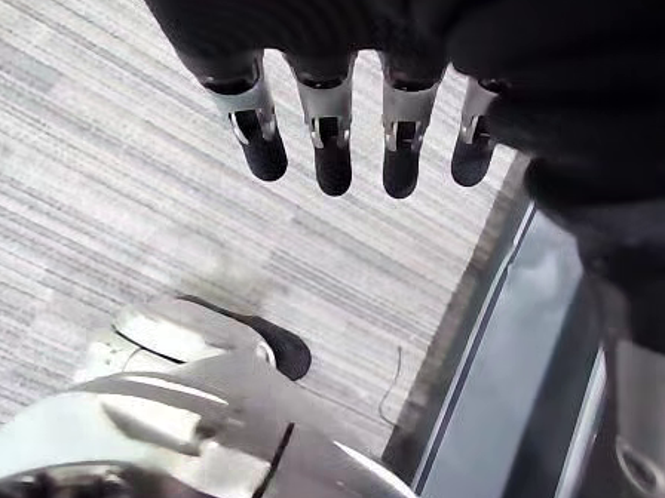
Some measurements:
**Question:** Pixel (24, 203) vs pixel (150, 2), which is nearer the lens?
a. pixel (150, 2)
b. pixel (24, 203)
**Answer:** a

**Question:** Give me the depth of pixel (221, 429).
a. 0.140 m
b. 0.073 m
**Answer:** a

**Question:** What distance separates pixel (18, 128) from the camera?
a. 0.075 m
b. 0.585 m
c. 0.149 m
d. 0.295 m
**Answer:** b

**Question:** I'm wondering how far pixel (18, 128) is from pixel (24, 203).
a. 0.088 m
b. 0.176 m
c. 0.351 m
**Answer:** a

